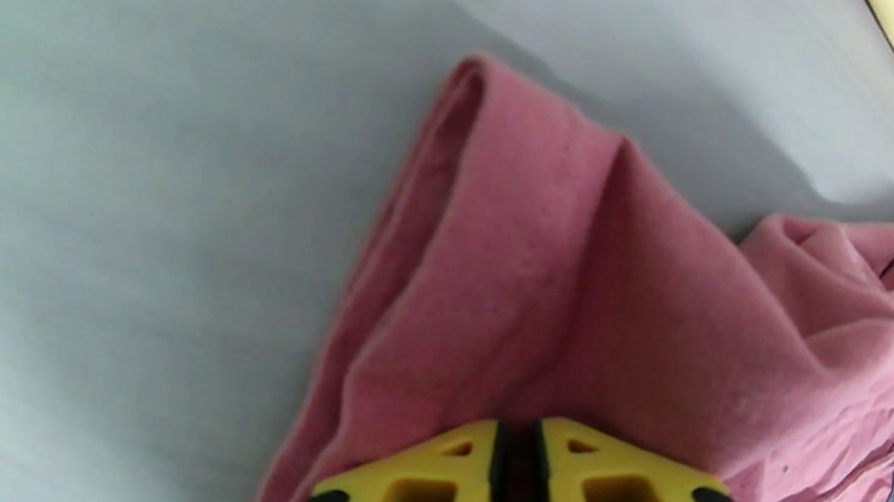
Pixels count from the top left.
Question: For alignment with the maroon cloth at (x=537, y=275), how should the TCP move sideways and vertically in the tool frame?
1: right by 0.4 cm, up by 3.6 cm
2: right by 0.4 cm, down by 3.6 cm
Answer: 1: right by 0.4 cm, up by 3.6 cm

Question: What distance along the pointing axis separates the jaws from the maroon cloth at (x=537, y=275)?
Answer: 0.9 cm

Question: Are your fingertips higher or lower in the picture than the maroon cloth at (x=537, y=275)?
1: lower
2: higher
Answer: 1: lower

